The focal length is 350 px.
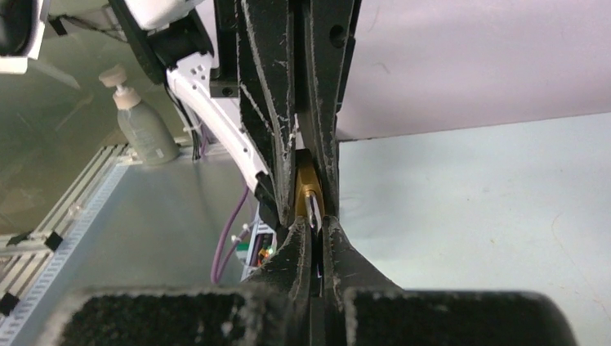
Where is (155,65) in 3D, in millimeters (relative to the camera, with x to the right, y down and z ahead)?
(-193, -138, 465)

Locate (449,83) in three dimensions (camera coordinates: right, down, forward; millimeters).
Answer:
(287, -179, 691)

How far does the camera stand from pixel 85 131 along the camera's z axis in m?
1.858

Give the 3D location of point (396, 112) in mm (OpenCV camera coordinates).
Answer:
(194, -128, 744)

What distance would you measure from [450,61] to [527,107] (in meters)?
0.204

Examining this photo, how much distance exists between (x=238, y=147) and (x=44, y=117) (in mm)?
1842

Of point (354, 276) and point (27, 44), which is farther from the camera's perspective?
point (27, 44)

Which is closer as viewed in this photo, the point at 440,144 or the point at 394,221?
the point at 394,221

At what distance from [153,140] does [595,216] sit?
2.581 ft

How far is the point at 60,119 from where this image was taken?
1.822 m

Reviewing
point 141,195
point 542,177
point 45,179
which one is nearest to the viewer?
point 542,177

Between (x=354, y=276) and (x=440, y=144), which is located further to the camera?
(x=440, y=144)

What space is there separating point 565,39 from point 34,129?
2206 mm

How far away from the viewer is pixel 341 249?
103 millimetres

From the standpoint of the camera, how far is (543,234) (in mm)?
469

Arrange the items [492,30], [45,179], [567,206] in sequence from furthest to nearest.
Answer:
[45,179]
[492,30]
[567,206]

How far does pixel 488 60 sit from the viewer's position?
0.653 m

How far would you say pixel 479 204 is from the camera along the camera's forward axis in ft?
1.743

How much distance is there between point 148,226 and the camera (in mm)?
645

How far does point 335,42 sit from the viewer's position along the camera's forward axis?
0.503 ft

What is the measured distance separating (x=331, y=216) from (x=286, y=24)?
8.0 centimetres

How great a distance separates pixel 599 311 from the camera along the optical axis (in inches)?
15.05

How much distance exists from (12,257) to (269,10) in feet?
2.479
